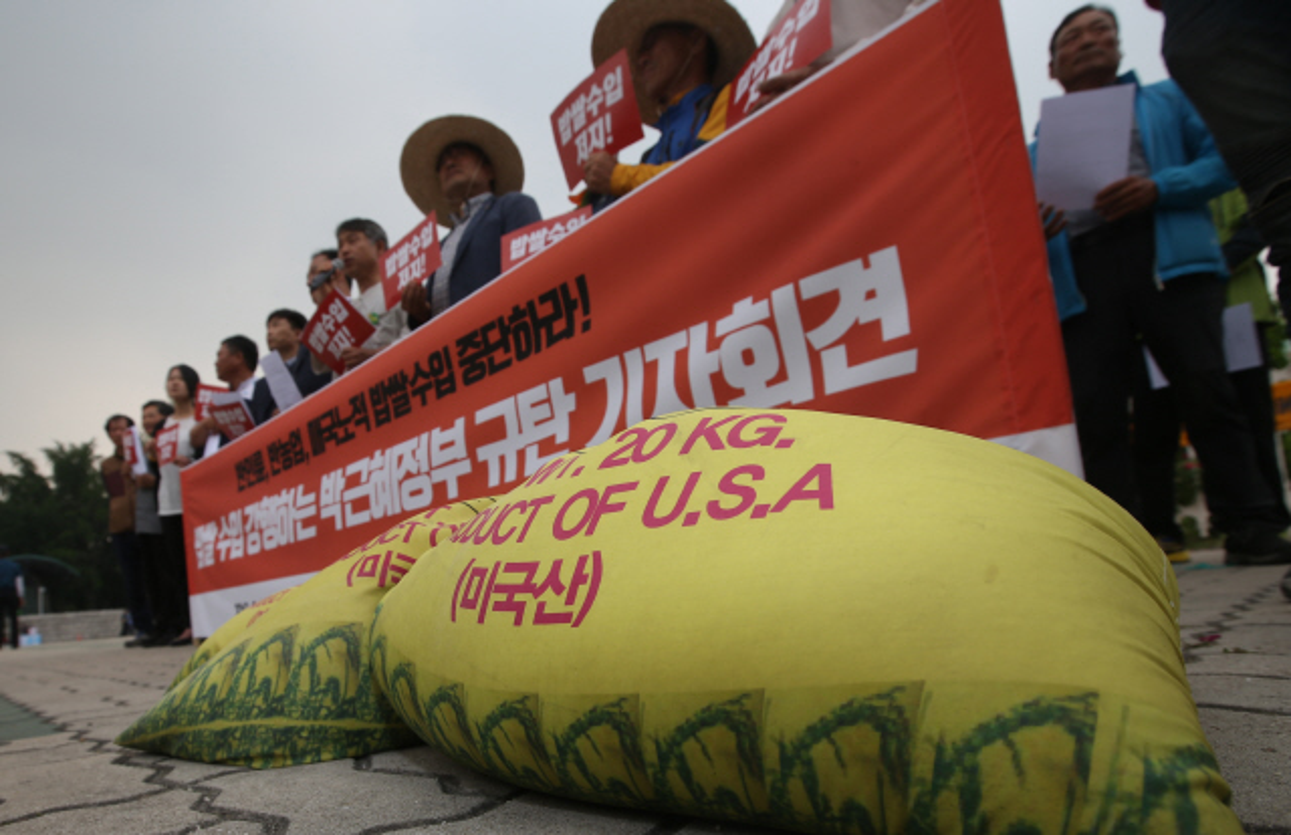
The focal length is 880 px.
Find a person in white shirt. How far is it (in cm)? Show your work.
Position in the image: (174, 509)
Opposite edges: (170, 642), (180, 366)
Size in pixels = sqrt((180 - 170)^2 + (642 - 366)^2) = 276 px
Real size: about 138.6 cm
Distance = focal length * real size / size in pixels = 880 * 138.6 / 276 = 441.9 cm
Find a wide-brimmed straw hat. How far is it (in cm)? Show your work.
Position in the image: (450, 136)
Opposite edges: (400, 172), (517, 148)
Size in pixels = sqrt((517 - 400)^2 + (172 - 148)^2) = 119 px
Real size: about 40.9 cm
Distance = focal length * real size / size in pixels = 880 * 40.9 / 119 = 302.5 cm
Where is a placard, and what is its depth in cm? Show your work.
Position in the image: (598, 117)
Opposite edges: (565, 178), (626, 51)
Size in pixels = sqrt((626 - 565)^2 + (178 - 51)^2) = 141 px
Real size: about 35.3 cm
Distance = focal length * real size / size in pixels = 880 * 35.3 / 141 = 220.3 cm
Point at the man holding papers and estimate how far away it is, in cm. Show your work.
Position in the image: (464, 204)
Opposite edges: (446, 309), (473, 117)
Size in pixels = sqrt((473 - 446)^2 + (309 - 117)^2) = 194 px
Real size: about 63.8 cm
Distance = focal length * real size / size in pixels = 880 * 63.8 / 194 = 289.4 cm
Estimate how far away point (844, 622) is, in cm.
86.7
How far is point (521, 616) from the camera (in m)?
1.010
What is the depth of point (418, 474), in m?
2.280
